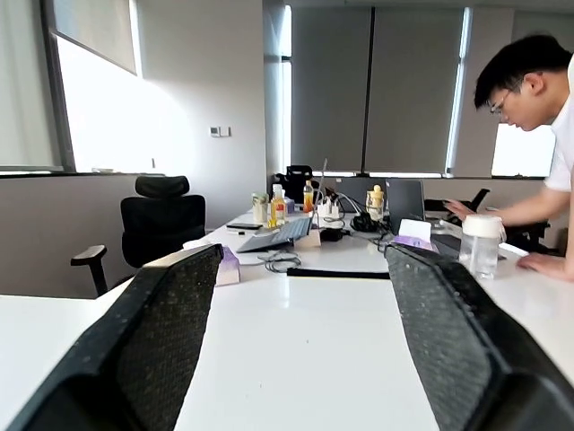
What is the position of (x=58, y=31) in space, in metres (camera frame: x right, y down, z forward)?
(-1.259, -1.063, 1.409)

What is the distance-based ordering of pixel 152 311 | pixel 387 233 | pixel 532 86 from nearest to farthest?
pixel 152 311 → pixel 532 86 → pixel 387 233

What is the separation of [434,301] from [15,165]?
183.5 cm

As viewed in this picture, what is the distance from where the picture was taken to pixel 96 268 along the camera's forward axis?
3.767ft

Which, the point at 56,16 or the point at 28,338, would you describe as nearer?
the point at 28,338

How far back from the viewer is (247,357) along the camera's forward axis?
0.37 meters

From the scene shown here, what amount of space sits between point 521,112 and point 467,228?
469mm

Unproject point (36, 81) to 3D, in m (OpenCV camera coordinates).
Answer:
(-1.304, -0.759, 1.341)

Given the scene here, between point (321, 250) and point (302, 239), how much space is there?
7.8cm

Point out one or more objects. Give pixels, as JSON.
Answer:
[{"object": "black office chair", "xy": [160, 221]}]

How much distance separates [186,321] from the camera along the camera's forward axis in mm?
74

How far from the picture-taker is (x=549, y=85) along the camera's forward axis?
0.76 metres

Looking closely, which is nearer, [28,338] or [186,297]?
[186,297]

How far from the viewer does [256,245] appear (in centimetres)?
85.2

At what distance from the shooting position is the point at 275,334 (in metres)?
0.42

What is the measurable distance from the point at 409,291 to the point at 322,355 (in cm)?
33.5

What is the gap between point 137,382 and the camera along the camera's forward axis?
5.4 cm

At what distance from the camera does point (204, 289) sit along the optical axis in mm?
86
